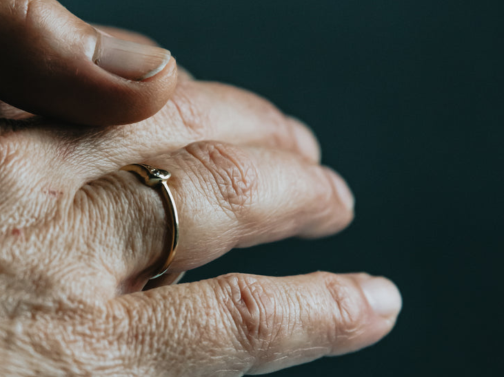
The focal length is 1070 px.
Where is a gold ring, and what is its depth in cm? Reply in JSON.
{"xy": [162, 186], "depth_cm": 19.4}
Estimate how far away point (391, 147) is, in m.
0.24
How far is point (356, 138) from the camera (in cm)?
24.2
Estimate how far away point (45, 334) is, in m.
0.17
